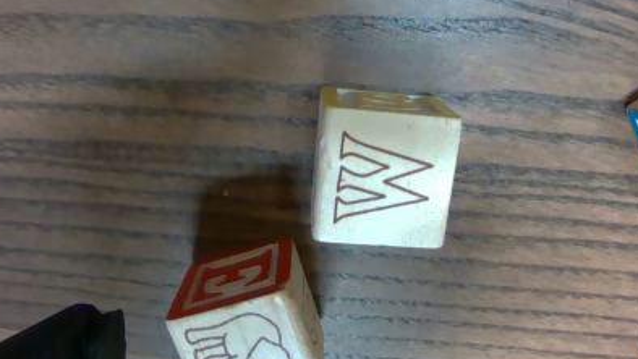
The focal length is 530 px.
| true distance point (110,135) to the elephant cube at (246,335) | 6.2 centimeters |
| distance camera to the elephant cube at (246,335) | 12.4 centimeters |
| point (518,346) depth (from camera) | 16.2 centimeters |
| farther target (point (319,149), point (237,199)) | point (237,199) |
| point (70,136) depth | 14.1 centimeters |
